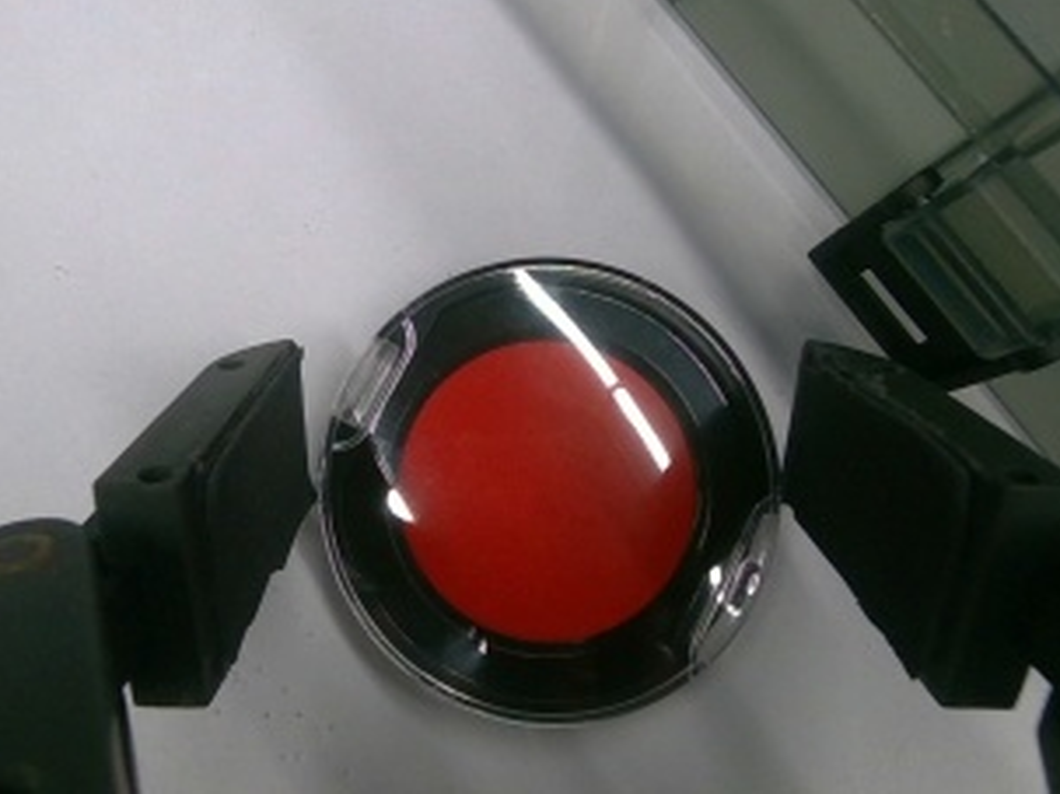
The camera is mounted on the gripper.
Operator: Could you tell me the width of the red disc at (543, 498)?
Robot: Approx. 4cm
